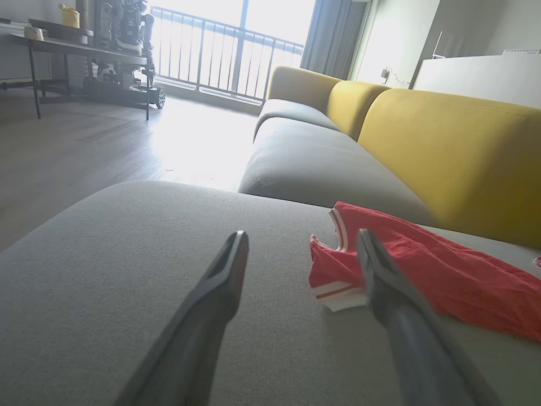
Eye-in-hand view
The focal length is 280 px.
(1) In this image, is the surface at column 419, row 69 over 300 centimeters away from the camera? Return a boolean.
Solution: False
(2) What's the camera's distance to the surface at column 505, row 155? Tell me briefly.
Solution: Close to 63 centimeters.
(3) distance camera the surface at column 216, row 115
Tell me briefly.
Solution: 273 centimeters or so.
